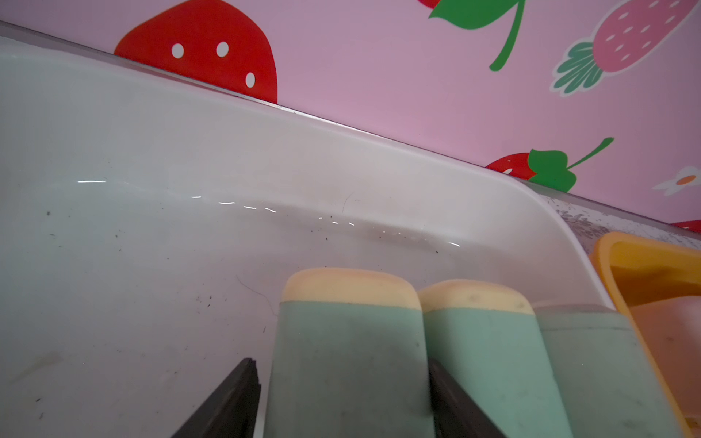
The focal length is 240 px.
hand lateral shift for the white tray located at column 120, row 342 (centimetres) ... 11.5 to the left
